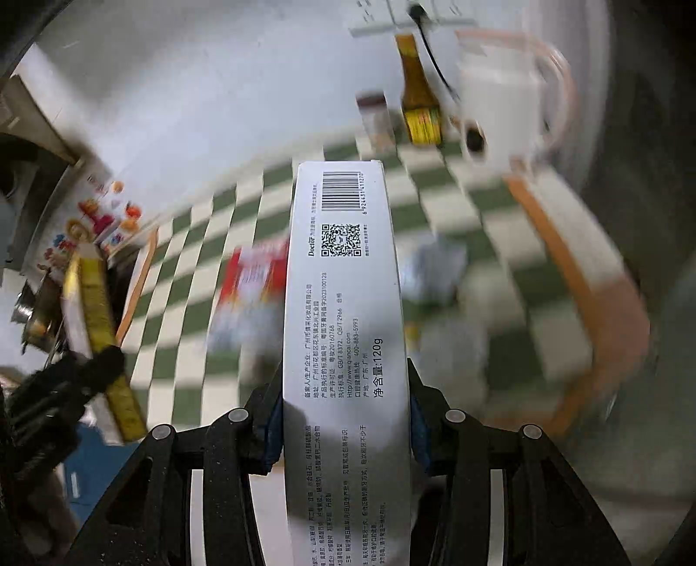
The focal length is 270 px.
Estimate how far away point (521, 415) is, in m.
0.18
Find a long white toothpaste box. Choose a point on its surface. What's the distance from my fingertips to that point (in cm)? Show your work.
Where the fingertips would meet: pixel (347, 371), depth ≈ 12.9 cm
Long white toothpaste box: pixel (344, 305), depth ≈ 9.9 cm
Forward = object depth - fingertip depth = 9.9 - 12.9 = -3.0 cm
Right of the fingertips ≈ -0.1 cm
Down from the fingertips ≈ -3.3 cm
Total distance = √(forward² + right² + down²) = √((-3.0)² + (-0.1)² + (-3.3)²) = 4.5 cm
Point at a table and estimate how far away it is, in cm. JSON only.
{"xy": [561, 244], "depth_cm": 24.0}
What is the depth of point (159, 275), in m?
0.45
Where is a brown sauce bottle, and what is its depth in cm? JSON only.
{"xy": [418, 100], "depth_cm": 34.1}
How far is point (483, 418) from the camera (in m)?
0.20
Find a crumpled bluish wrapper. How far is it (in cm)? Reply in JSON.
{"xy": [435, 270], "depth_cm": 27.8}
